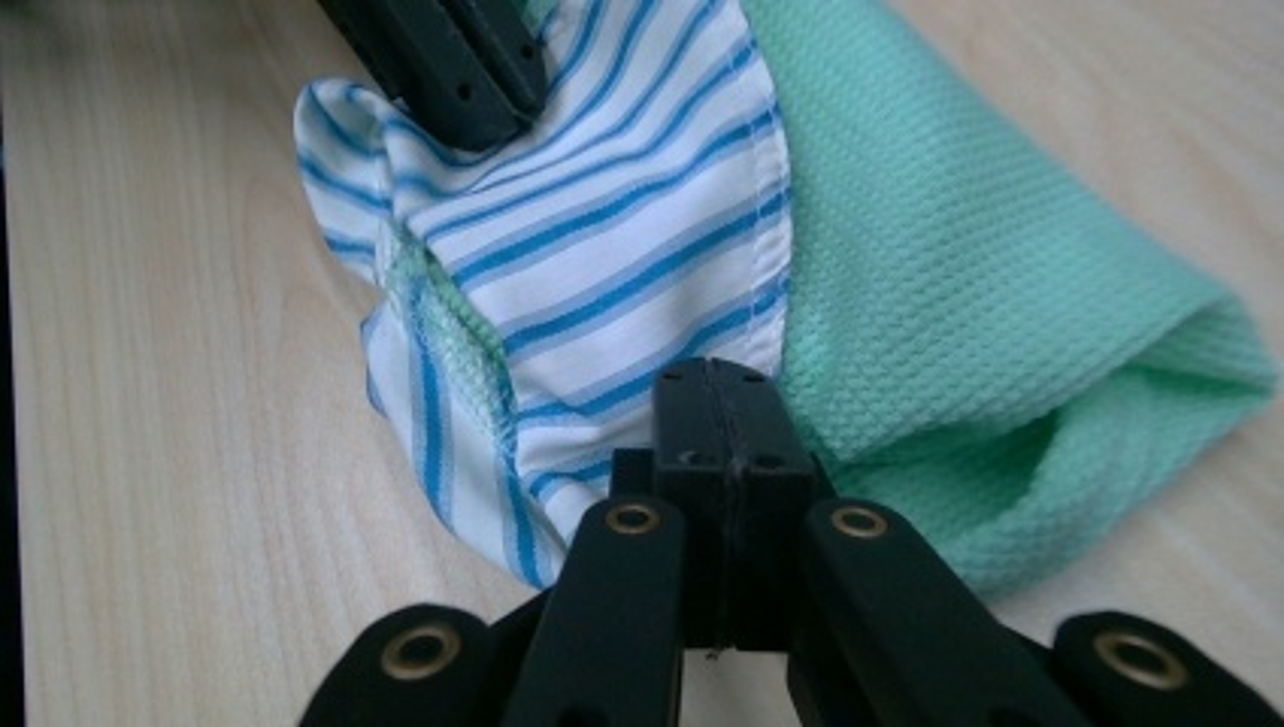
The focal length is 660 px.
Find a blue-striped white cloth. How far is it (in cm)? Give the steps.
Position in the image: (573, 252)
Edge pixels: (368, 350), (788, 220)
Size in pixels = √((788 − 368)² + (350 − 220)²) = 440 px
True size ≈ 6.6 cm
Depth = focal length × true size ÷ size in pixels = 660 × 6.6 ÷ 440 = 9.9 cm
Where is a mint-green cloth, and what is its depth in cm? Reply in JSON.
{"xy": [1028, 361], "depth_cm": 10.4}
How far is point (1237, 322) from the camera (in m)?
0.110
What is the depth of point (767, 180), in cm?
10.6
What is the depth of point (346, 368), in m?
0.147
